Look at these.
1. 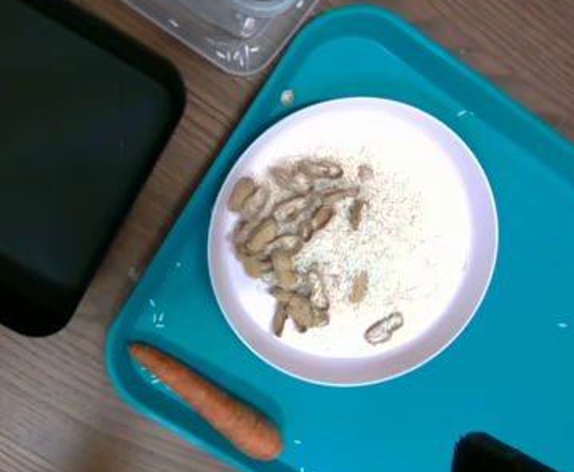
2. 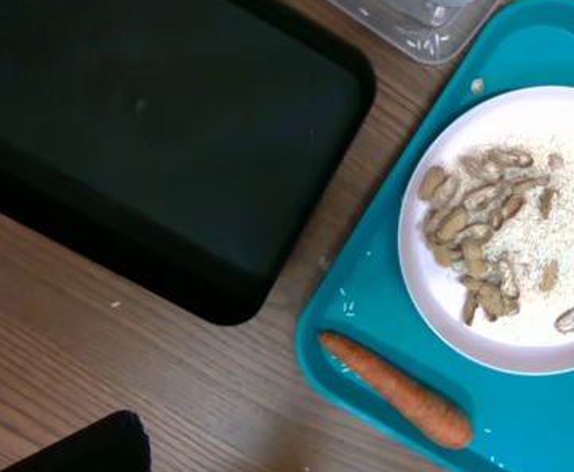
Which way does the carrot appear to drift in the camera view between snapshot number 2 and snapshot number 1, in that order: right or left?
left

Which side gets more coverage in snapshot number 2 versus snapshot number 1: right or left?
left

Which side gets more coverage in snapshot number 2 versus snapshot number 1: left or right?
left

